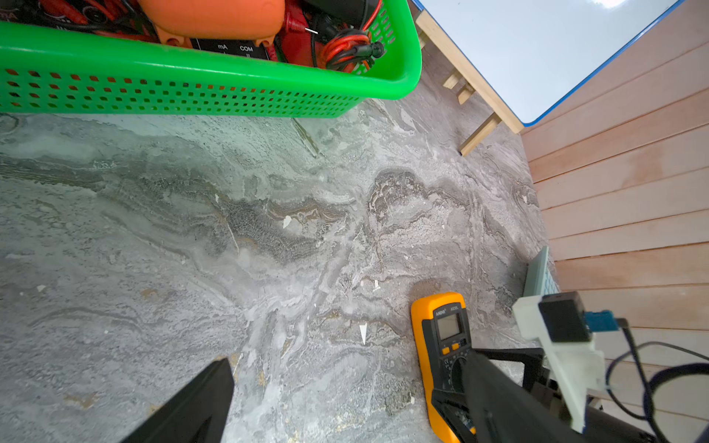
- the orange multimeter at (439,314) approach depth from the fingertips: 142 mm.
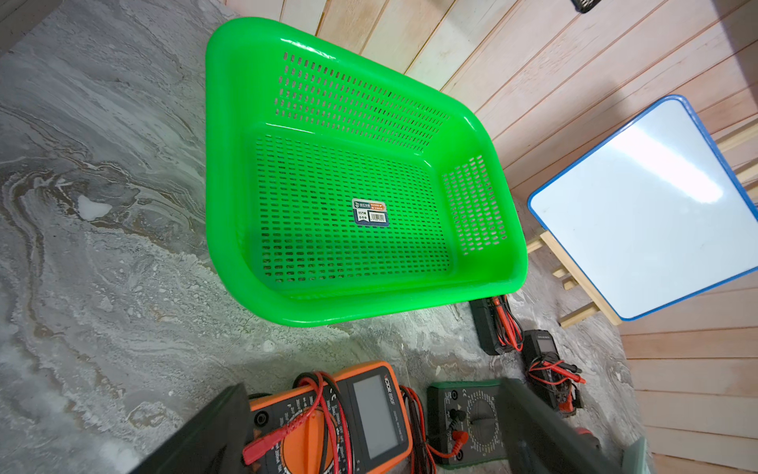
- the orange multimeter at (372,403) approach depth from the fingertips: 91 mm.
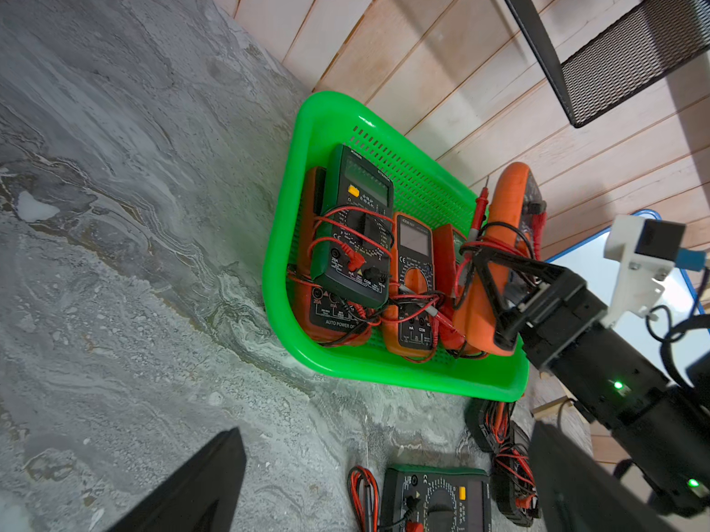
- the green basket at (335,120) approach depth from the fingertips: 290 mm.
